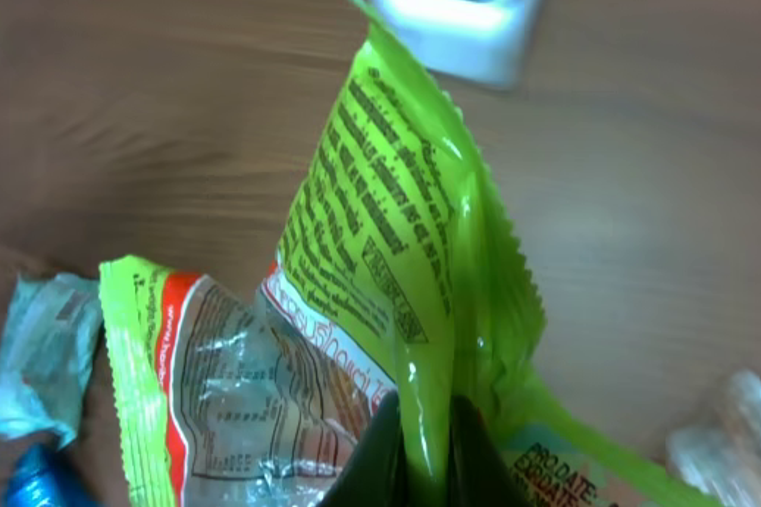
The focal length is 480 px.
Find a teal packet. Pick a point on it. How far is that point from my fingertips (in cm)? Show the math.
Where the fingertips would meet: pixel (425, 421), depth: about 9.5 cm
Teal packet: pixel (30, 404), depth: about 33.1 cm
Ahead = object depth - fingertip depth = 33.1 - 9.5 = 23.6 cm
Right of the fingertips: about -27.8 cm
Down from the fingertips: about 7.7 cm
Total distance = sqrt(ahead^2 + right^2 + down^2) = sqrt(23.6^2 + (-27.8)^2 + 7.7^2) = 37.3 cm
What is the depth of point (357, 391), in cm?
11.7
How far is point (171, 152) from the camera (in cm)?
38.9
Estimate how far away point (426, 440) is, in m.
0.076
